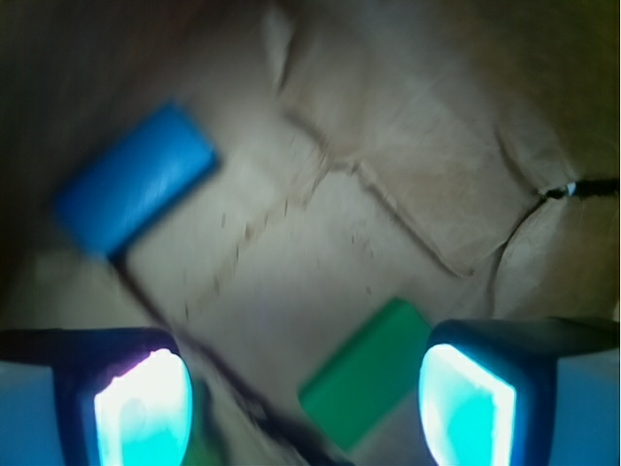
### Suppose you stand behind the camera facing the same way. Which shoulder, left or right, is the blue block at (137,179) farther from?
Right

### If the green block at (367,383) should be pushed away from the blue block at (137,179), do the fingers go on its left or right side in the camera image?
Left

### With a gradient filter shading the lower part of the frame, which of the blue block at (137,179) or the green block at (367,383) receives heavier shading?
The green block

